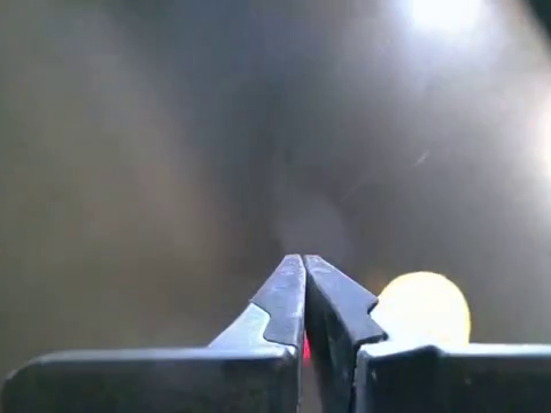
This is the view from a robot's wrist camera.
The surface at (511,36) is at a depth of 329 mm.
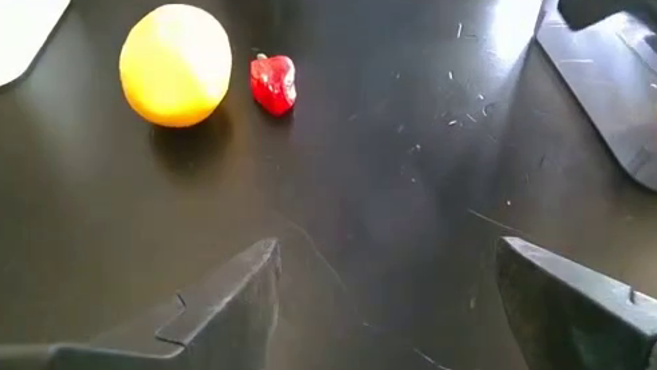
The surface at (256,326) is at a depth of 87 mm.
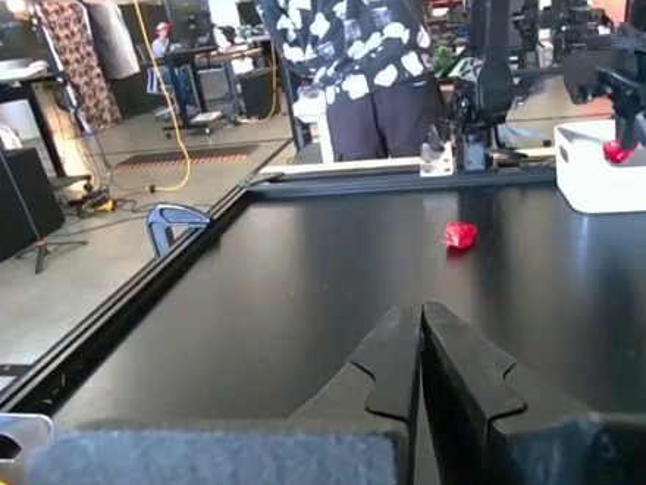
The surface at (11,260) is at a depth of 3103 mm.
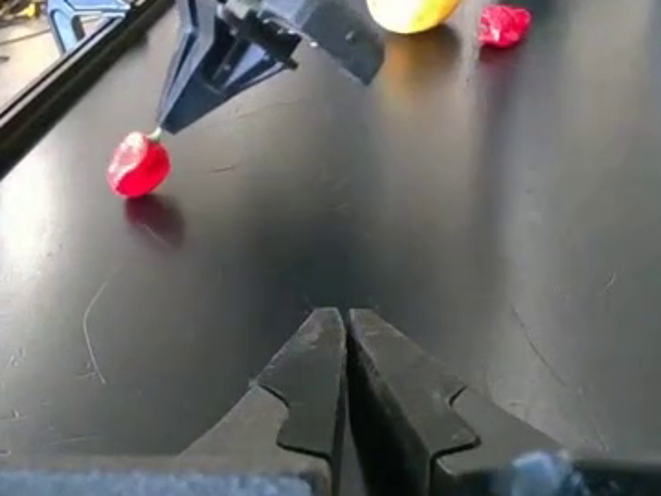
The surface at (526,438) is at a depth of 64 mm.
